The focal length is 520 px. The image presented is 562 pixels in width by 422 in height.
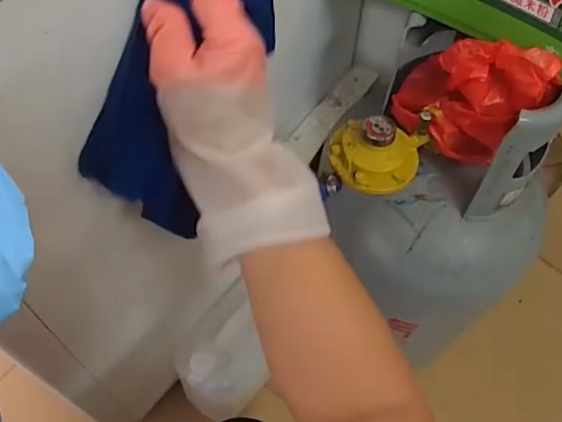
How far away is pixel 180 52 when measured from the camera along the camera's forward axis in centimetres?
29.6

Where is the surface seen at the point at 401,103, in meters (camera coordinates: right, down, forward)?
(0.135, -0.114, 0.547)

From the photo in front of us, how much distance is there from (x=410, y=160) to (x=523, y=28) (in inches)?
6.78

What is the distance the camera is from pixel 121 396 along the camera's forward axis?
722mm

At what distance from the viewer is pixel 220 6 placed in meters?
0.298

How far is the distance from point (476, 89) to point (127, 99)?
33.9cm

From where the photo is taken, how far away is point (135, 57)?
12.14 inches

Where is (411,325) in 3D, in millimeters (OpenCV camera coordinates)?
(170, 142, 629)

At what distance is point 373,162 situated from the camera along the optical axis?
1.487 feet

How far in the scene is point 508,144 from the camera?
436 mm

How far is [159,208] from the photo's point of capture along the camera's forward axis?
1.211 feet

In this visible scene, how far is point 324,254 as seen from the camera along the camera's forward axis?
1.092 feet

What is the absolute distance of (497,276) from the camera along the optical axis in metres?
0.556

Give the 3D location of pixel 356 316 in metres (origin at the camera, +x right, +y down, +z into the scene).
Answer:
(0.049, 0.066, 0.320)
